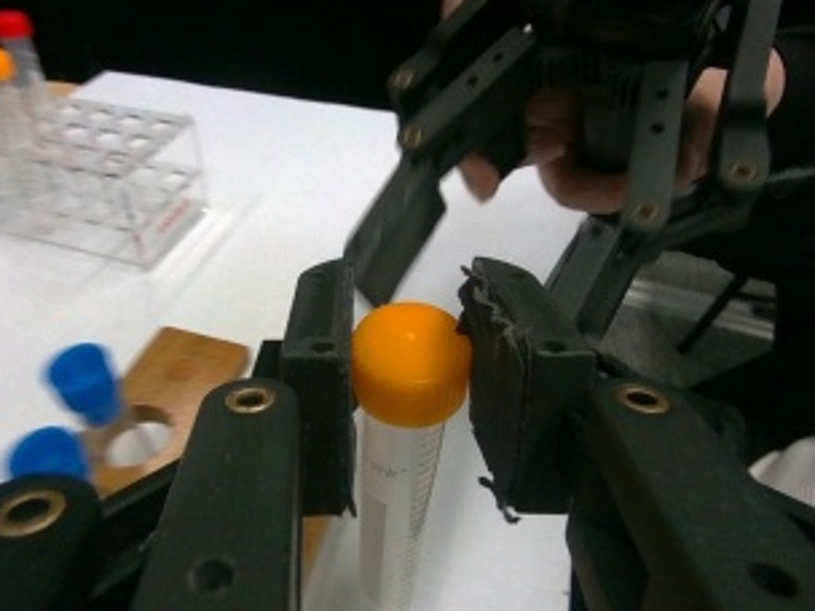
[request] If a vertical line is drawn on the image halfway between the orange-capped tube at pixel <408, 347> and the blue cap at pixel <81, 376>, is the blue cap at pixel <81, 376> to its left or right? Answer in JSON.
[reply] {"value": "left"}
[request] To give the orange-capped tube at pixel <408, 347> more sideways clearance from the blue cap at pixel <81, 376>, which way should the orange-capped tube at pixel <408, 347> be slid in the image, right or left? Answer in JSON.
[reply] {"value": "right"}
[request] Consider two claims. First: the orange-capped tube at pixel <408, 347> is farther from the lens than the blue cap at pixel <81, 376>. Second: the blue cap at pixel <81, 376> is farther from the lens than the orange-capped tube at pixel <408, 347>. Which one is wrong, the second claim or the first claim? Answer in JSON.
[reply] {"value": "the first claim"}
[request] With +z pointing forward from the camera, does the blue cap at pixel <81, 376> have the greater z coordinate compared with the orange-capped tube at pixel <408, 347>? Answer in JSON.
[reply] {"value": "yes"}
